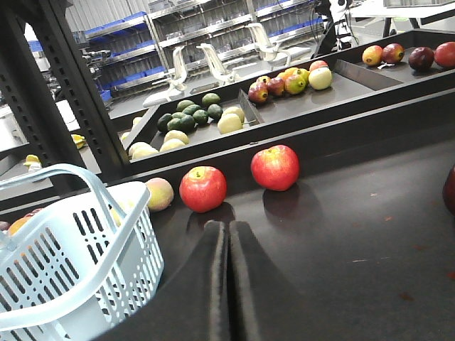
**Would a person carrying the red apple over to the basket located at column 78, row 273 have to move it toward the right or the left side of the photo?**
left

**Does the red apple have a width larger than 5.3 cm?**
yep

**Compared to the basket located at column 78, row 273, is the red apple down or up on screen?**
up

